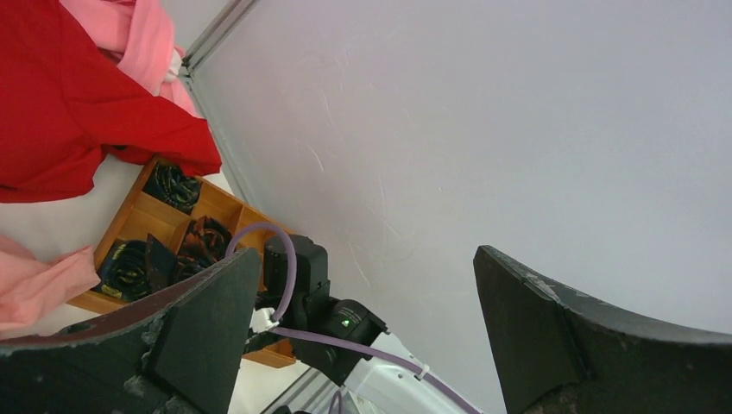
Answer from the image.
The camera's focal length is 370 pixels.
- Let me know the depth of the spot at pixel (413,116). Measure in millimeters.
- 665 mm
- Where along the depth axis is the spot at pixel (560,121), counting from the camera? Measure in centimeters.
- 56.4 cm
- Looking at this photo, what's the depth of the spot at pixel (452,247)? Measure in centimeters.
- 67.9 cm
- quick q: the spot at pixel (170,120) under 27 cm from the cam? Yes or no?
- No
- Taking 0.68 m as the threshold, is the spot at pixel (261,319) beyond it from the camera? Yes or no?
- No
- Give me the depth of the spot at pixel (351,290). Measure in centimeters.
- 79.7 cm
